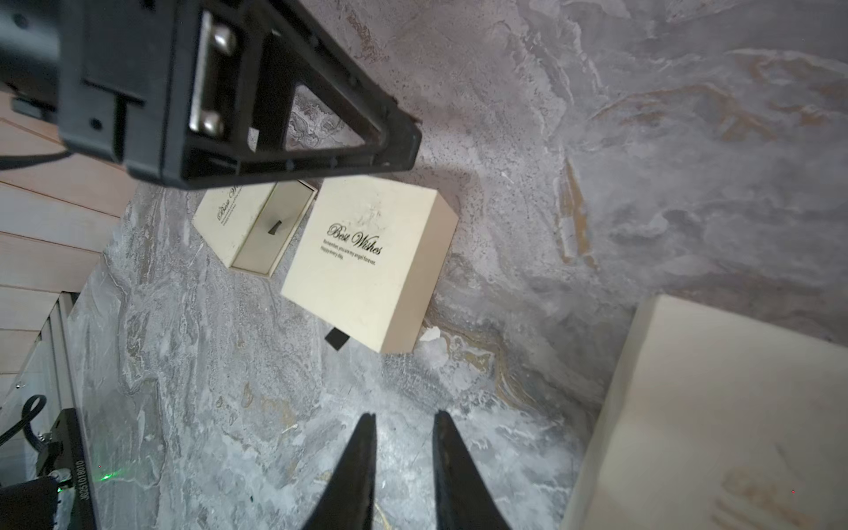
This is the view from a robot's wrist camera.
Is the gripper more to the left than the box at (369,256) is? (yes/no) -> No.
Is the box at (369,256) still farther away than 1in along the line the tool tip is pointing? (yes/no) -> Yes.
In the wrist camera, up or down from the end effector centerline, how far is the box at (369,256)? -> Nudge it 0.8in up.
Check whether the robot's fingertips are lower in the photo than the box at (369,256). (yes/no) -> Yes.
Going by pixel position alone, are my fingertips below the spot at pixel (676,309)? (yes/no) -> Yes.
